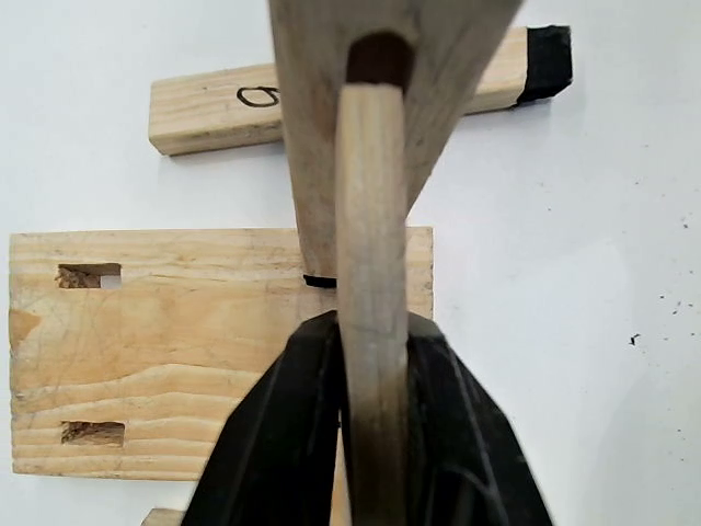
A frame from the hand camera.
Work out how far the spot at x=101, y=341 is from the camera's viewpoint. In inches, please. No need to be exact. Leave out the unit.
6
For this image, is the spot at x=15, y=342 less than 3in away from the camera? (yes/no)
No
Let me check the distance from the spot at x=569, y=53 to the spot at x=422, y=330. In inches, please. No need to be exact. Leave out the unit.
7
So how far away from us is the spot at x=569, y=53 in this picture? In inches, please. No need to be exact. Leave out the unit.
7
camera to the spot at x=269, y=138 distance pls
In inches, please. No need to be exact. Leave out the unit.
7
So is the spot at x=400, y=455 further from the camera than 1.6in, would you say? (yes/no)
Yes
